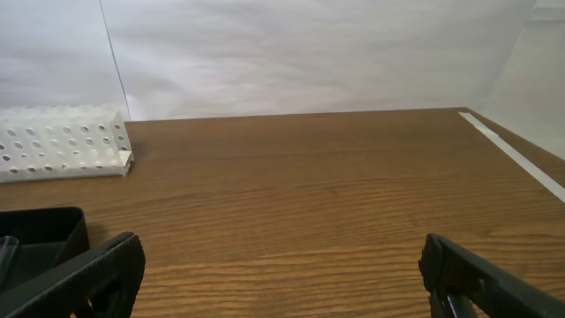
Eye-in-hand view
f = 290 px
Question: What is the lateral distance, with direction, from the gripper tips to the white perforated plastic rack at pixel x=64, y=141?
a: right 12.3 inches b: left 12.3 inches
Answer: b

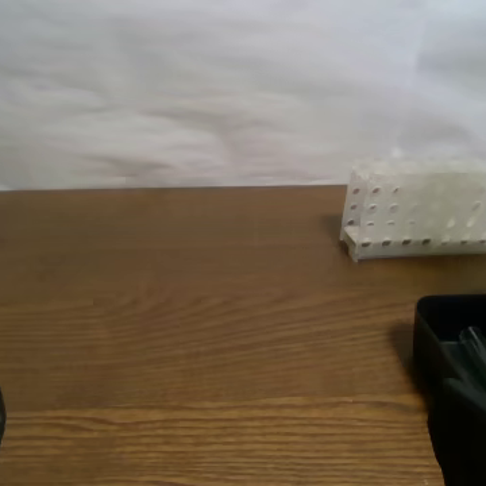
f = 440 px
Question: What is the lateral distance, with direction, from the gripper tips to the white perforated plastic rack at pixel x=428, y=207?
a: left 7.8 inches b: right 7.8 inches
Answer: b

